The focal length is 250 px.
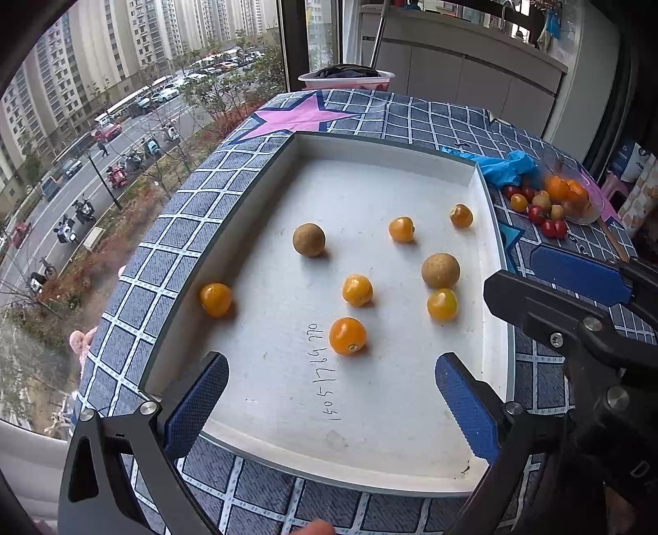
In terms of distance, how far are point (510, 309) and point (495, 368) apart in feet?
0.247

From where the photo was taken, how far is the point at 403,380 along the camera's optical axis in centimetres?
14.1

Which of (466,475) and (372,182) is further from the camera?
(372,182)

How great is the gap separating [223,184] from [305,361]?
0.215 meters

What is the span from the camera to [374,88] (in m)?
0.713

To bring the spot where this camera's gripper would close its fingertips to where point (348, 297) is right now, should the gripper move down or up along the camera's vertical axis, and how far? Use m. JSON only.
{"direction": "up", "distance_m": 0.025}

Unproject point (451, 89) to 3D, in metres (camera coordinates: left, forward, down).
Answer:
(-0.663, 0.987, -1.062)

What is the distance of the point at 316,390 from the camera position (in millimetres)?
140

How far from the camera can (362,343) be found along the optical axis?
0.142 meters

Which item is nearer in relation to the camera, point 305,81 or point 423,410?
point 423,410

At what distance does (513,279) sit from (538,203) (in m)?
0.244

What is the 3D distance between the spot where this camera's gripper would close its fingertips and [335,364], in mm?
23

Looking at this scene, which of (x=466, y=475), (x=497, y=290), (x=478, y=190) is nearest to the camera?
(x=497, y=290)

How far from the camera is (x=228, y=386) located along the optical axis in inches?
5.53

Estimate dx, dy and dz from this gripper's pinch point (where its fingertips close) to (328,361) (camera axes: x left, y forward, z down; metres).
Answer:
(0.002, 0.018, 0.014)

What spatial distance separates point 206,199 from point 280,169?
3.39 inches

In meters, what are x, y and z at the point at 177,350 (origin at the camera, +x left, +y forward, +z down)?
(0.101, 0.140, 0.045)

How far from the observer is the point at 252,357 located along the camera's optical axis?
15.1 cm

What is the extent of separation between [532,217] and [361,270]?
213 mm

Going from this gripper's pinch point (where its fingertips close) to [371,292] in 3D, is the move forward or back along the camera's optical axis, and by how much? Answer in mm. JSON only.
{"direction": "forward", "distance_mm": 30}

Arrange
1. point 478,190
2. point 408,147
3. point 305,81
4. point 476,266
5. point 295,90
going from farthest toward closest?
point 295,90
point 305,81
point 408,147
point 478,190
point 476,266

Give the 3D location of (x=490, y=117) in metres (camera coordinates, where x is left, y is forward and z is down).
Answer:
(-0.315, 0.354, -0.326)

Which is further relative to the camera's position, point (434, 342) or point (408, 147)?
point (408, 147)

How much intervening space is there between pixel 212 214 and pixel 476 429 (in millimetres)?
263

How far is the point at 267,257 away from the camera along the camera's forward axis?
192 mm

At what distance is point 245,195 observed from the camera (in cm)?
19.3

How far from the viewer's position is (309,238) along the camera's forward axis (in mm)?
176
